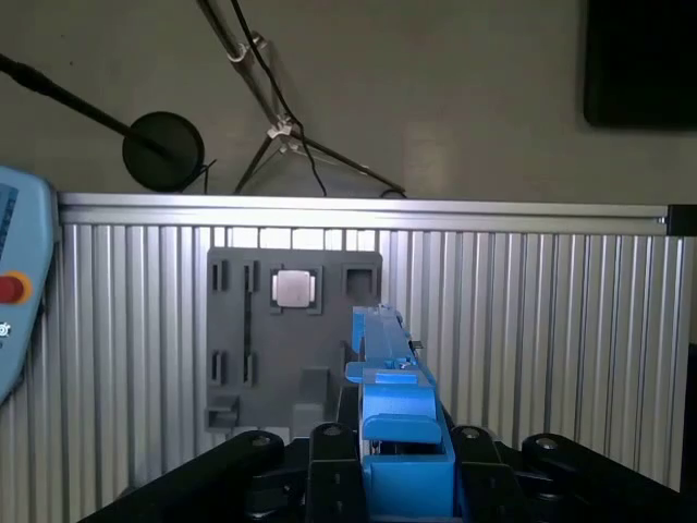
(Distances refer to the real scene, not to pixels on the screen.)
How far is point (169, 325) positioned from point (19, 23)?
1.341 meters

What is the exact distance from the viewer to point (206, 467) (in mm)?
99

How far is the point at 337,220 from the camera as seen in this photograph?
522mm

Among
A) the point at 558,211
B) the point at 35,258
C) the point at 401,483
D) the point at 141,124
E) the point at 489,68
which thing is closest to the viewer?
the point at 401,483

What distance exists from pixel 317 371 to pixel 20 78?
28.69 inches

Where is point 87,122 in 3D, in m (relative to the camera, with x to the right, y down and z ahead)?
(-0.787, -0.439, 1.290)

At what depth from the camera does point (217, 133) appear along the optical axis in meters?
1.297

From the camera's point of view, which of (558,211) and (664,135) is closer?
(558,211)

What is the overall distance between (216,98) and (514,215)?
107.2cm

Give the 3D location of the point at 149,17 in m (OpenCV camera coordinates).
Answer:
(-0.599, -0.754, 1.287)

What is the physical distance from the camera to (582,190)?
136.5cm

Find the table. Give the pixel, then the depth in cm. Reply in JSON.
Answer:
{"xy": [545, 328], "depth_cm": 53.5}

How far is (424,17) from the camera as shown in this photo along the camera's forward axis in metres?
1.344

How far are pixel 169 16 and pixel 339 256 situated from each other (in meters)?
1.201

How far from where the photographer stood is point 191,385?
0.514 m

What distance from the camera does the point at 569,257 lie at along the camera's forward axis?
53.6 centimetres

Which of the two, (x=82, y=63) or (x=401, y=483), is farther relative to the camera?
(x=82, y=63)

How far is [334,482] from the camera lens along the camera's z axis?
0.091 meters
